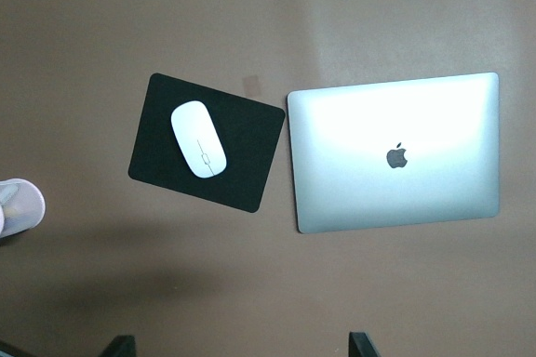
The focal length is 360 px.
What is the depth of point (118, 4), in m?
0.51
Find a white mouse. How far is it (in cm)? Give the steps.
Position in the image: (196, 137)
Opposite edges: (184, 104), (212, 176)
Size in pixels = sqrt((212 - 184)**2 + (176 - 104)**2) = 77 px
True size ~ 11.0 cm
Distance = focal length * true size / size in pixels = 360 * 11.0 / 77 = 51.4 cm
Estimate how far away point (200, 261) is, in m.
0.57
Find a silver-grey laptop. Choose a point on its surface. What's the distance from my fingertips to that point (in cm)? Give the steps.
Where the fingertips would meet: at (244, 341), depth ~ 16.4 cm
Silver-grey laptop: at (389, 154), depth ~ 52.8 cm
Ahead = object depth - fingertip depth = 52.8 - 16.4 = 36.4 cm
Right of the fingertips ~ 19.0 cm
Down from the fingertips ~ -13.7 cm
Straight-line distance = sqrt(ahead**2 + right**2 + down**2) = sqrt(36.4**2 + 19.0**2 + (-13.7)**2) = 43.3 cm
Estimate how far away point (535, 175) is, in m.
0.53
